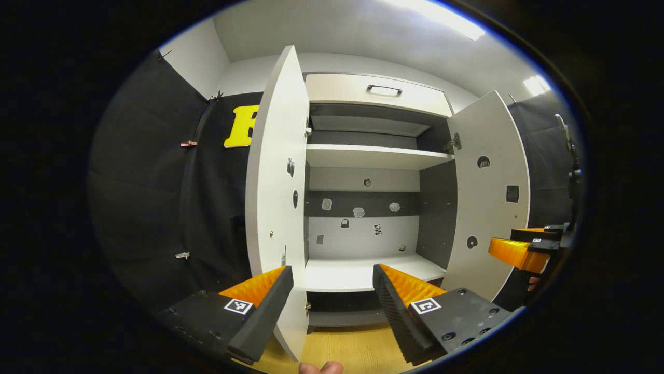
Between the white shoe cabinet near (373,90) and pixel (314,160), the distance is 348 mm.
Of pixel (271,112) and the white shoe cabinet near (373,90), the one with the larger depth is the white shoe cabinet near (373,90).
In the comparison between pixel (314,160) and pixel (197,177), the closer to the camera is pixel (314,160).
Pixel (373,178) appears at a camera distance of 716 mm.
Weighing pixel (331,153) against pixel (234,113) for camera distance, the nearer is pixel (331,153).
In camera coordinates, pixel (191,195) has a depth of 694 mm.
In the real scene, pixel (234,113) and pixel (271,112) are separated by 901 mm, point to point.
